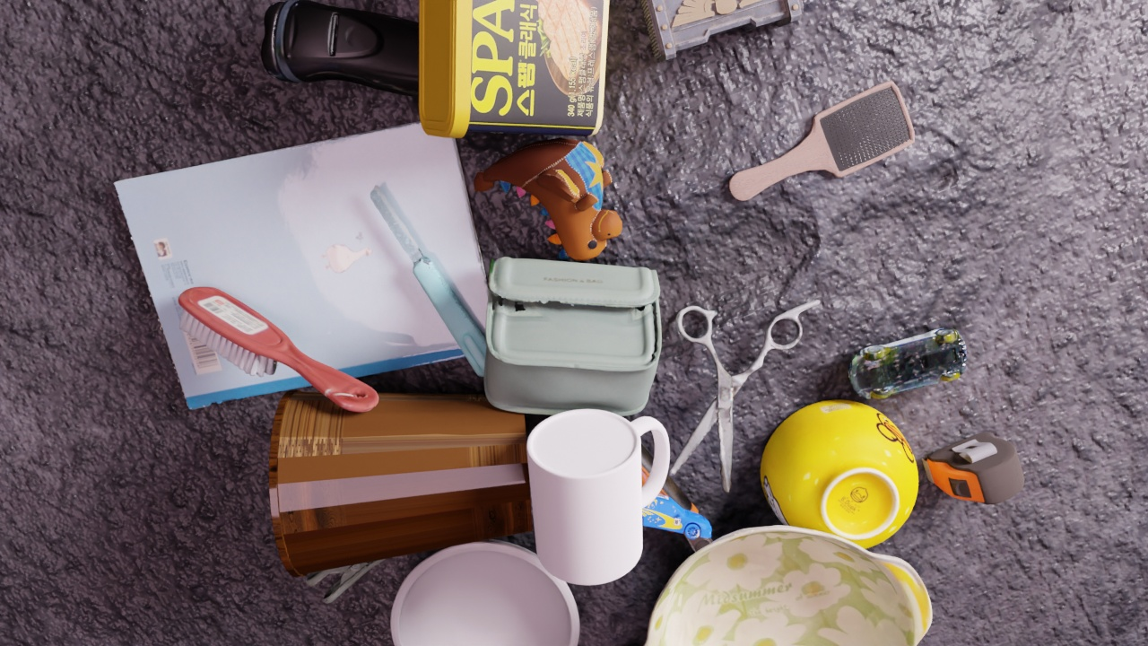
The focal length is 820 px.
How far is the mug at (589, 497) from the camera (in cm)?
56.0
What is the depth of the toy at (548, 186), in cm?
59.3
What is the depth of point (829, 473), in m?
0.594
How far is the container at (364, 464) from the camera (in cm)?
60.0
